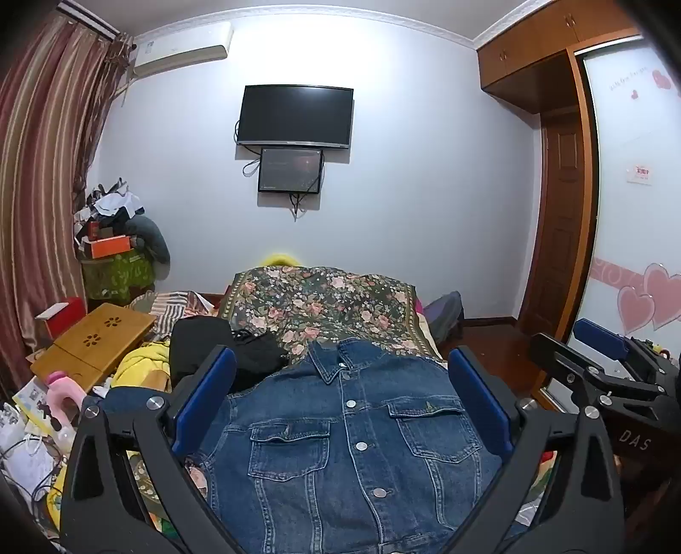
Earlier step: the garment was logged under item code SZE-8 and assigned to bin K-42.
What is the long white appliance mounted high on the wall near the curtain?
An air conditioner
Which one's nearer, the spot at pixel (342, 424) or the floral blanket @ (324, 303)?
the spot at pixel (342, 424)
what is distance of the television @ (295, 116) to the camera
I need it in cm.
approx. 143cm
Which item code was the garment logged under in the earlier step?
The garment was logged under item code SZE-8.
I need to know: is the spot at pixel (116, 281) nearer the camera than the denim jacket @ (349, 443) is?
no
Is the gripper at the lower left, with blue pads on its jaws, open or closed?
Open
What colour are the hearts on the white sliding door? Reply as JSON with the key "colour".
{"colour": "pink"}
